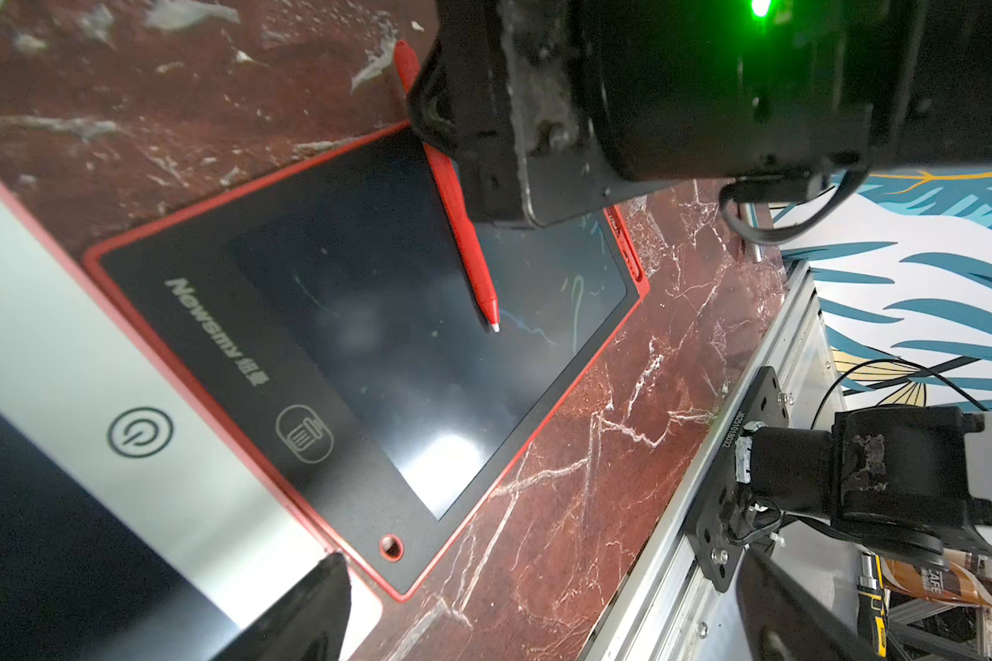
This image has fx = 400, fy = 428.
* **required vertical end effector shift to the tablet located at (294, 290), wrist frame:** 4.0 cm up.
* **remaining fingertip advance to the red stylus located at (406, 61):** 14.3 cm.
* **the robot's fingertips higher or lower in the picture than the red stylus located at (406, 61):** Lower.
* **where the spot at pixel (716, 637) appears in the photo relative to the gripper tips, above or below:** Below.
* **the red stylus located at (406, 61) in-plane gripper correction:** 5.9 cm to the left and 11.0 cm up.
